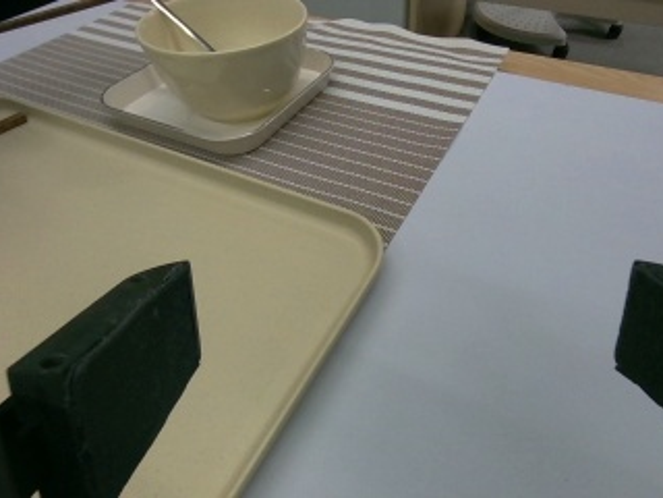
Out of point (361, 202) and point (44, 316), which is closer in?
Point (44, 316).
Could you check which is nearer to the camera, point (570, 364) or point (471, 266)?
Point (570, 364).
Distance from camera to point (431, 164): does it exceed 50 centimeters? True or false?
False.
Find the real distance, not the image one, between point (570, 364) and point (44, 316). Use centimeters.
25.9 centimeters.
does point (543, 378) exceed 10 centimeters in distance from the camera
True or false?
True.
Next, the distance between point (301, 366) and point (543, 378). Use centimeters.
10.9 centimeters.
